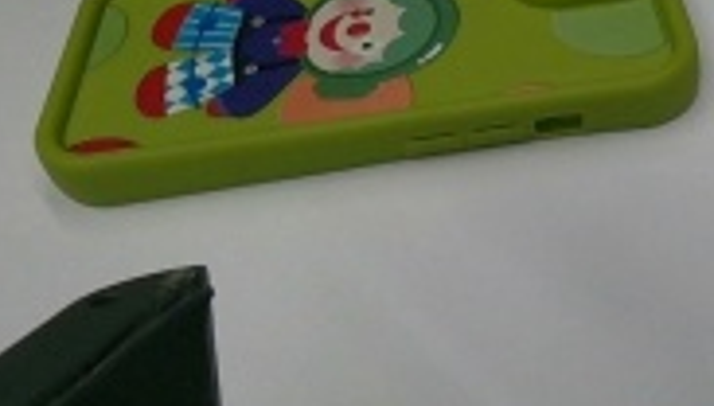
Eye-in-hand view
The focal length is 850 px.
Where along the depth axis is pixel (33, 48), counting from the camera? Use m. 0.259 meters
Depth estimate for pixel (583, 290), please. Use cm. 16.2 centimeters
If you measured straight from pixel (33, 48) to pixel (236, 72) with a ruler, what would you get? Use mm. 75 millimeters
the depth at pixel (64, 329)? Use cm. 8.4 centimeters
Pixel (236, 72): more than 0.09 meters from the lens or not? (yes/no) yes
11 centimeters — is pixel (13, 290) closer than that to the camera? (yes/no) no
